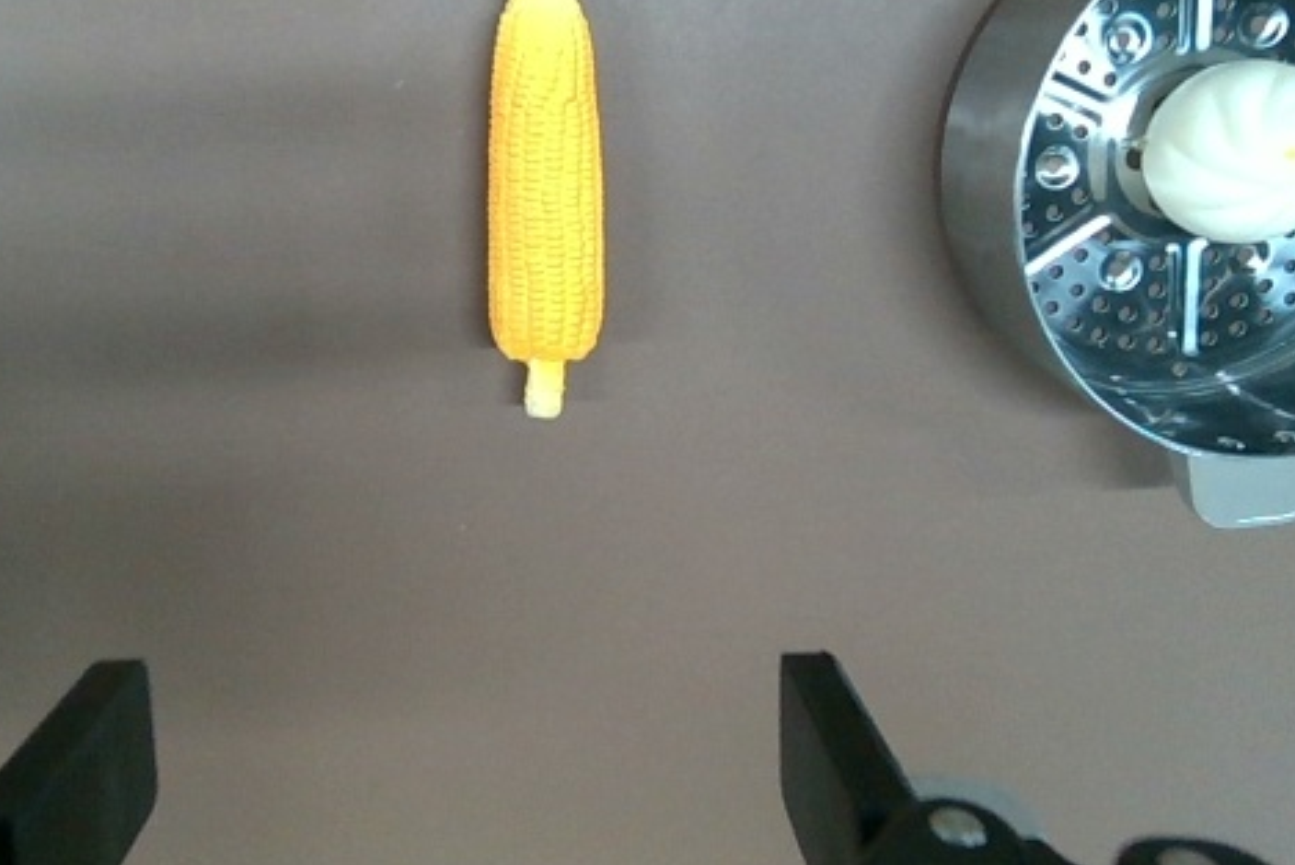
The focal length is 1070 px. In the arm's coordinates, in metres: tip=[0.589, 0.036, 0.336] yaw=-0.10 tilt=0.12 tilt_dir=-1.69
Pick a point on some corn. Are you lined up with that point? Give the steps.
Corn: at (548, 250)
Going straight down, the gripper lands at: (507, 262)
Error right in the picture ≈ 0.017 m
Error up in the picture ≈ 0.006 m
Picture right, in the arm's axes = (cos(yaw), sin(yaw)) = (cos(-0.10), sin(-0.10)) = (0.995, -0.100)
Picture up, in the arm's axes = (-sin(yaw), cos(yaw)) = (0.100, 0.995)
Move = error right × picture right + error up × picture up = 0.017 × (0.995, -0.100) + 0.006 × (0.100, 0.995) = (0.018, 0.004) m
Goal = tip + move = (0.589, 0.036) + (0.018, 0.004) = (0.607, 0.040) m
Length of the move = √(0.018² + 0.004²) = 0.018 m
Lined up (within 0.02 m)? 0.018 < 0.02, so yes
